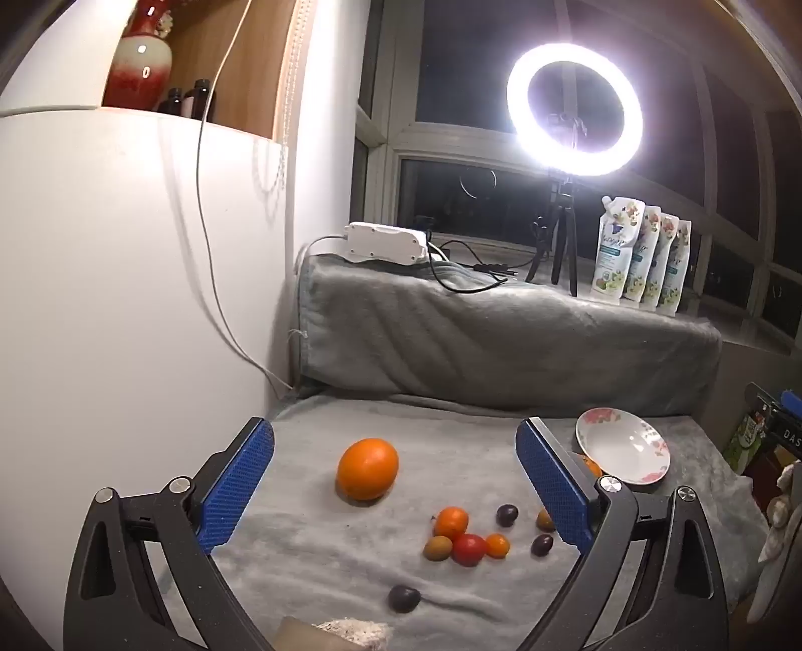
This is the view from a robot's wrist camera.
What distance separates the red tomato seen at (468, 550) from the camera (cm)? Somewhere near 23.0 cm.
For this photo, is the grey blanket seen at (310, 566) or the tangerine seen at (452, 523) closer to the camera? The grey blanket, I think.
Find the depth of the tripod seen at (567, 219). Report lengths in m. 0.462 m, roughly.
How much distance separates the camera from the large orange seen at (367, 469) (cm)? Somewhere near 29.5 cm.
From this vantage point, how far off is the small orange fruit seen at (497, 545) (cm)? About 23.8 cm.
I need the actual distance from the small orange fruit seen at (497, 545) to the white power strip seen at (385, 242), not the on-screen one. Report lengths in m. Looks like 0.419 m.
